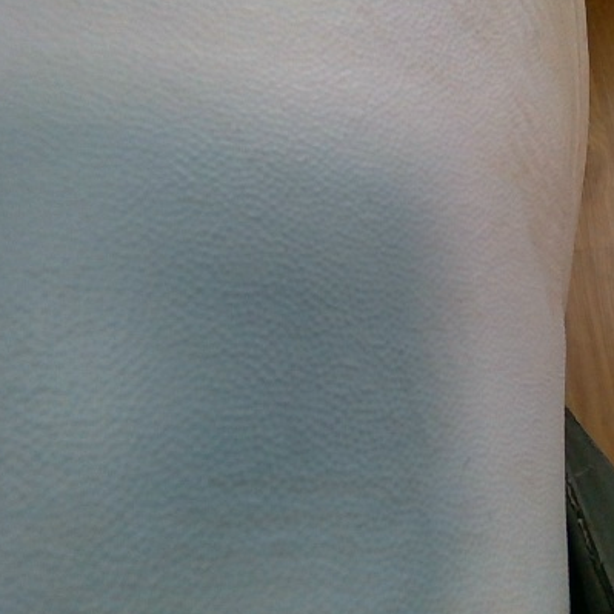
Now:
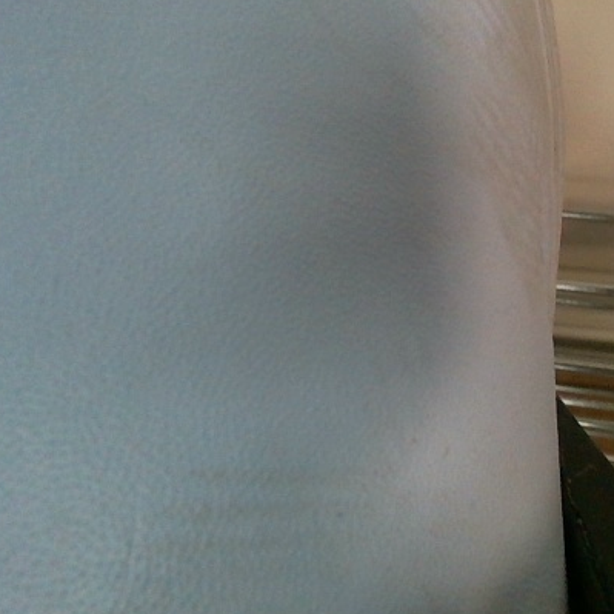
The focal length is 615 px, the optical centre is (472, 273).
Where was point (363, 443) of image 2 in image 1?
out of view
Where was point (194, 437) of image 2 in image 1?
out of view
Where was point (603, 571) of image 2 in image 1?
on the gripper
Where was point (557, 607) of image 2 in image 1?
on the gripper
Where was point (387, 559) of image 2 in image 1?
out of view
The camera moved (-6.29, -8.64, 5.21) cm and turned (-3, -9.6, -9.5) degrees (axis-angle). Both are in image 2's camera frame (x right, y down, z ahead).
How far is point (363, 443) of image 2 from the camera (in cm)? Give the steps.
Match in image 1: out of view, so can't triangulate
Depth by eye ≈ 6.2 cm
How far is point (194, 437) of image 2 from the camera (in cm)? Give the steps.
Match in image 1: out of view, so can't triangulate
Depth by eye ≈ 5.9 cm
